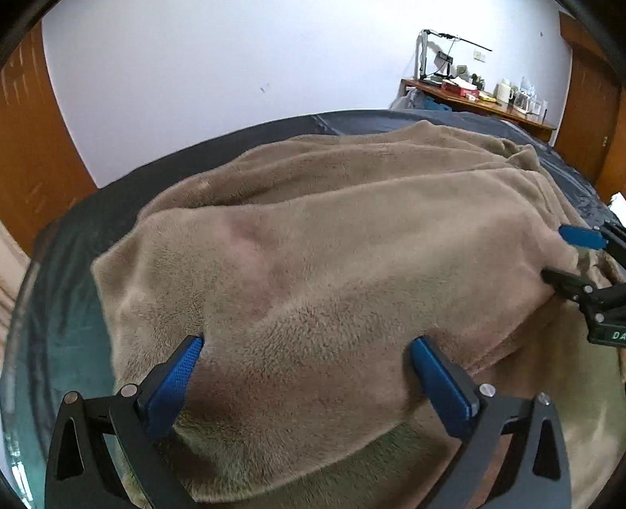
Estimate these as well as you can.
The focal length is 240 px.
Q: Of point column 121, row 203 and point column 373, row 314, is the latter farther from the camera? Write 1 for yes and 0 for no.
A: 0
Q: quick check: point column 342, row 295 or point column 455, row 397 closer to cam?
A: point column 455, row 397
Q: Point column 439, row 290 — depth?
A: 0.106 meters
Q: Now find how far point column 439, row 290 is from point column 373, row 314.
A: 0.035 meters
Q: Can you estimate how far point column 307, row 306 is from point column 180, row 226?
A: 0.087 meters
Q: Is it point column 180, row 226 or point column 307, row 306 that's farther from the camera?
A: point column 180, row 226
